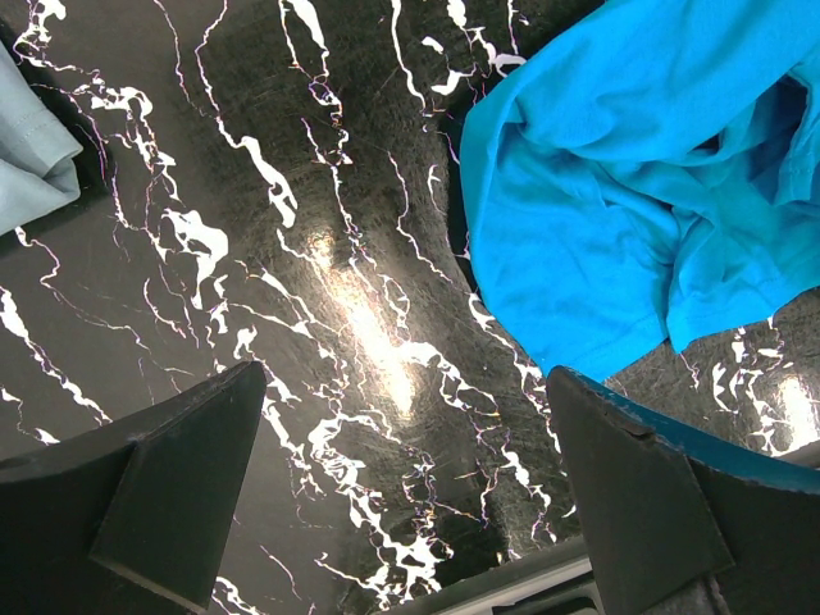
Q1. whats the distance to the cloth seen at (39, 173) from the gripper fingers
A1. About 22.4 cm.

